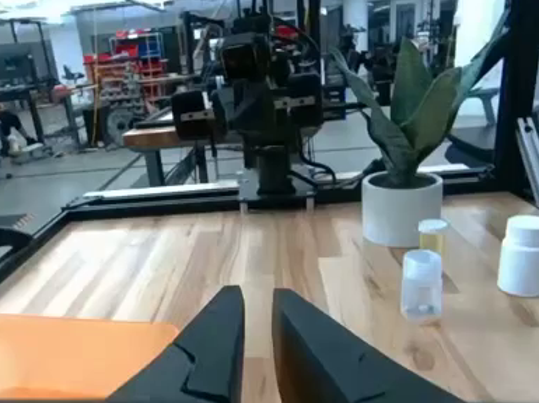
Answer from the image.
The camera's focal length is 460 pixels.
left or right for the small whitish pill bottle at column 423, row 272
right
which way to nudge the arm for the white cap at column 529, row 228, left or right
right
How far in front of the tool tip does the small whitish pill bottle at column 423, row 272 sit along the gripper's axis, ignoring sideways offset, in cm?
27
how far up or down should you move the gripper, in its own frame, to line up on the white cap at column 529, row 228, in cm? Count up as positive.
-8
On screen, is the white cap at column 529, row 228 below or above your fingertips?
above
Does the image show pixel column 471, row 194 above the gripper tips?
yes
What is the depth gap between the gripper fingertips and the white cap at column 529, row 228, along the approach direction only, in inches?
11
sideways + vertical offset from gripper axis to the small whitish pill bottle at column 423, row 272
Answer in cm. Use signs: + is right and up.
(17, -11)
